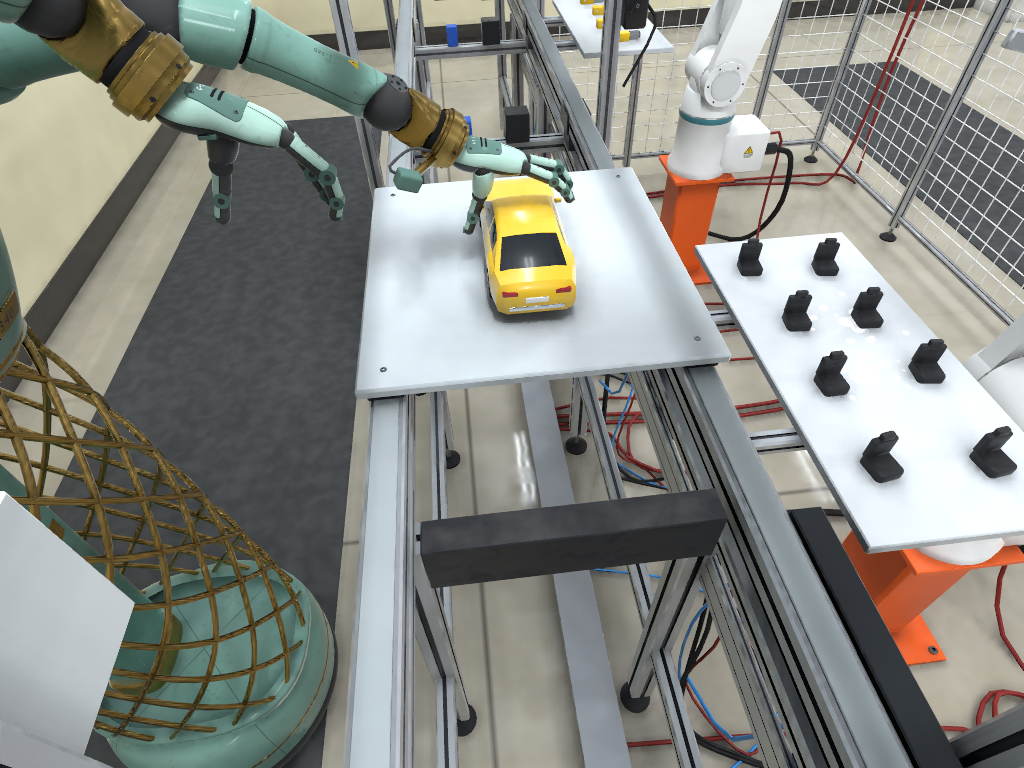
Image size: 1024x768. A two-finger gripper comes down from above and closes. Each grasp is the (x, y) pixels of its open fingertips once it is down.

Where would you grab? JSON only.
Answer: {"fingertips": [[857, 463], [897, 452]]}

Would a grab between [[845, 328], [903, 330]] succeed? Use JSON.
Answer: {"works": false, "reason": "misses"}

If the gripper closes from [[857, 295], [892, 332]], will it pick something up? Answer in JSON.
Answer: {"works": true}

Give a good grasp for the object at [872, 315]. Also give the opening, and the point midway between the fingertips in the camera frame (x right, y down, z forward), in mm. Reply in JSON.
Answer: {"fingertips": [[843, 311], [887, 310]], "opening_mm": 55, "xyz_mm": [432, -89, 723]}

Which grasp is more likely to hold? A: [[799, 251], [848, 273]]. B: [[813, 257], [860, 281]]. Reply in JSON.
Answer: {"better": "A", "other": "slips"}

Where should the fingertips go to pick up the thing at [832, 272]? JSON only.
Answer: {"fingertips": [[802, 249], [847, 273]]}

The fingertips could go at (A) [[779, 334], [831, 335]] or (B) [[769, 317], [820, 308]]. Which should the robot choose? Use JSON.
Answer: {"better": "B", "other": "misses"}

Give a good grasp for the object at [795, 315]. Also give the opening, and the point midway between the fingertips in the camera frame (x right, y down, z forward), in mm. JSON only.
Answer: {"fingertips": [[771, 315], [821, 316]], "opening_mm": 61, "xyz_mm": [346, -83, 720]}

